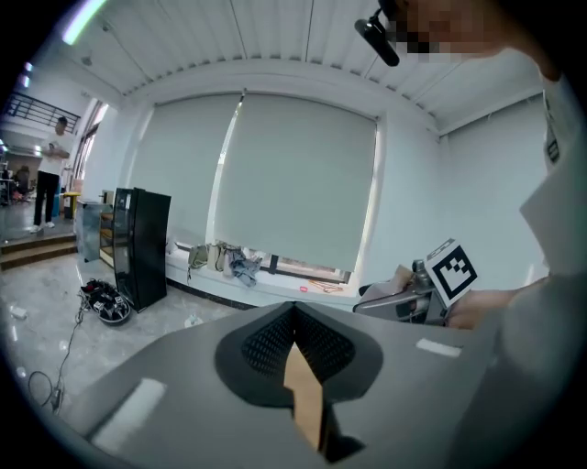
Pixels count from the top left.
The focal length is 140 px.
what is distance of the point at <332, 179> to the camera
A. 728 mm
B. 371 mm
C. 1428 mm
C
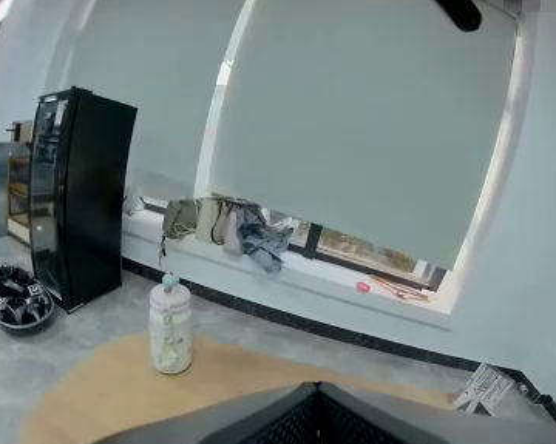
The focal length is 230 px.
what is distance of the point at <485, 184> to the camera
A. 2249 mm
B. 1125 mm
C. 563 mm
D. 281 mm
B
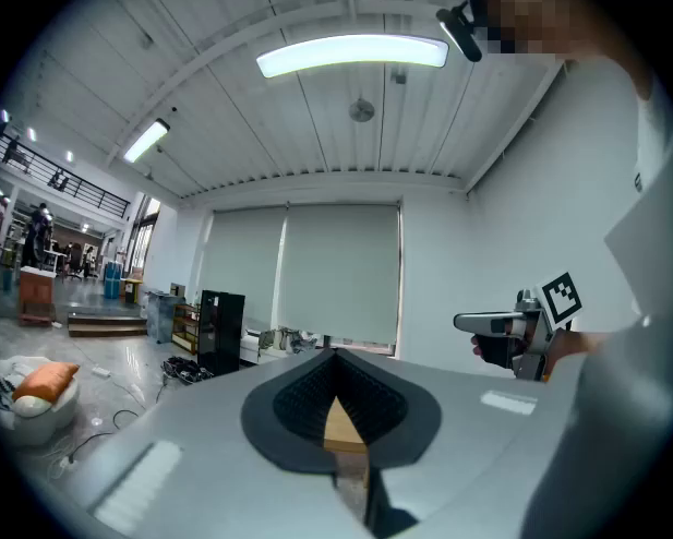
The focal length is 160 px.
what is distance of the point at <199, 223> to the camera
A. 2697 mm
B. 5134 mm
A
